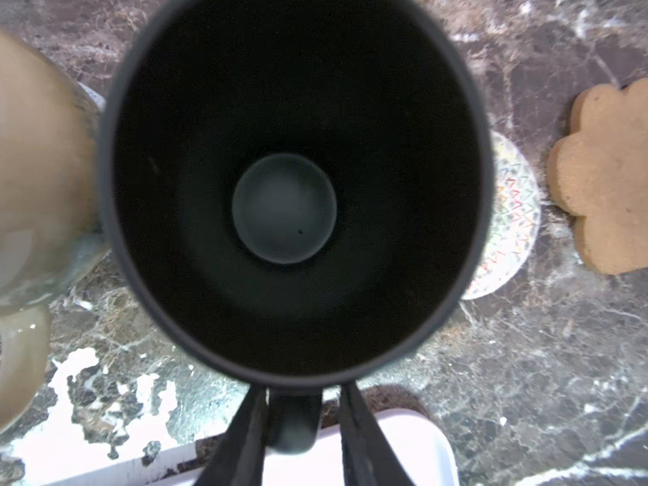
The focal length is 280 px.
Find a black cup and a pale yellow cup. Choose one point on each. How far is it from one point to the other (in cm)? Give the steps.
Black cup: pixel (297, 176), depth ≈ 15.2 cm
Pale yellow cup: pixel (6, 239), depth ≈ 7.8 cm
Difference across the image ≈ 8.5 cm
Depth difference = 15.2 − 7.8 = 7.4 cm
Total distance = √(difference across the image² + depth difference²) = √(8.5² + 7.4²) = 11.3 cm
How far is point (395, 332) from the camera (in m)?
0.07
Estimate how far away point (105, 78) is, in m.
0.16
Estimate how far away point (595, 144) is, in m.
0.19
